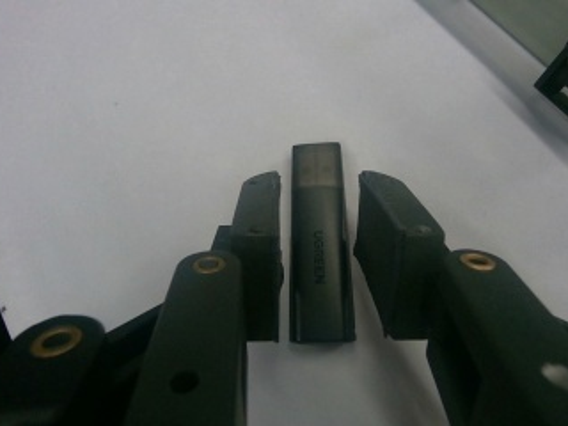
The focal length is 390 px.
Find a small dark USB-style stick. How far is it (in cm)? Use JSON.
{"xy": [322, 323], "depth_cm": 9.8}
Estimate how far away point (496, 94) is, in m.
0.13
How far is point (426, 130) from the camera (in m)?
0.13
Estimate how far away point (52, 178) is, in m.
0.14
